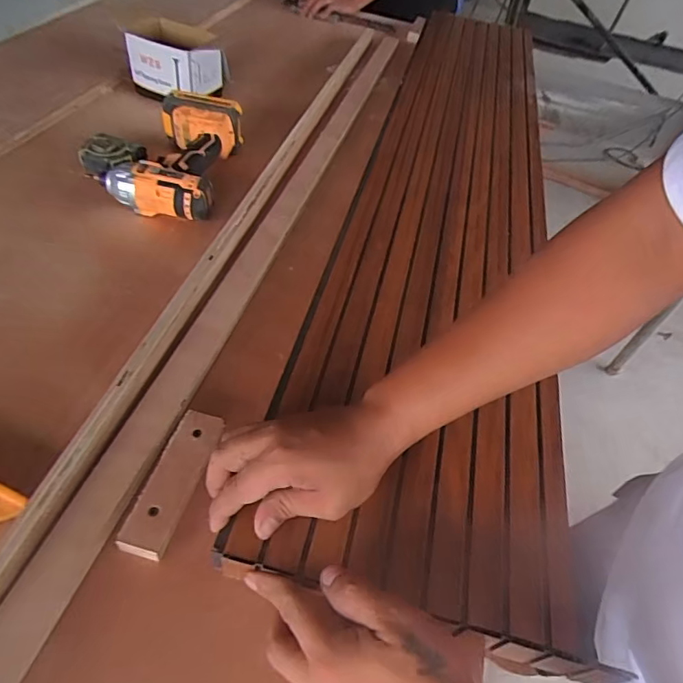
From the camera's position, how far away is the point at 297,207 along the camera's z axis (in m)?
0.706

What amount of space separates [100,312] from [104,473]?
218 mm

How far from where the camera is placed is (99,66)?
0.967 m

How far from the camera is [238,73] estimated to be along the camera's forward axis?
1.016m

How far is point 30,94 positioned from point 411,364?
0.830 m

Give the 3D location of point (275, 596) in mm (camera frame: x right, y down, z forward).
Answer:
(-46, 176, 343)

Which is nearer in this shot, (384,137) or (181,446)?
(181,446)

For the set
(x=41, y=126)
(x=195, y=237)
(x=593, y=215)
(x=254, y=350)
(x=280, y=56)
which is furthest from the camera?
(x=280, y=56)

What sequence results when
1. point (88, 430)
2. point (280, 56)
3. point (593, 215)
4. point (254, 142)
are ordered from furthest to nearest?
point (280, 56) → point (254, 142) → point (88, 430) → point (593, 215)

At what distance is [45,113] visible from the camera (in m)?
0.803

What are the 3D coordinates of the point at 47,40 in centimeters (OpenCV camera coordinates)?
(-52.6, -54.0, 88.9)

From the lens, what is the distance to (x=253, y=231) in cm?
62.4

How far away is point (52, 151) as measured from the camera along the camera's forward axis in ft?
2.376

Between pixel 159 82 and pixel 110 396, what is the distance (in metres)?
0.665

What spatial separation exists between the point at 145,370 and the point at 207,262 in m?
0.163

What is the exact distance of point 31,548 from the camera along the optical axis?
1.180 feet

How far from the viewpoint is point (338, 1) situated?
129.1cm

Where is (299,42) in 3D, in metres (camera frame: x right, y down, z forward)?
(-0.101, -0.726, 1.205)

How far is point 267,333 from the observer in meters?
0.557

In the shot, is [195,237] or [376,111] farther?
[376,111]

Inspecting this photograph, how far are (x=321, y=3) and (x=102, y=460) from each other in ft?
4.303

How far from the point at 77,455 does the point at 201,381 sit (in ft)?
0.419

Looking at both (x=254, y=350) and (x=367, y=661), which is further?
(x=254, y=350)
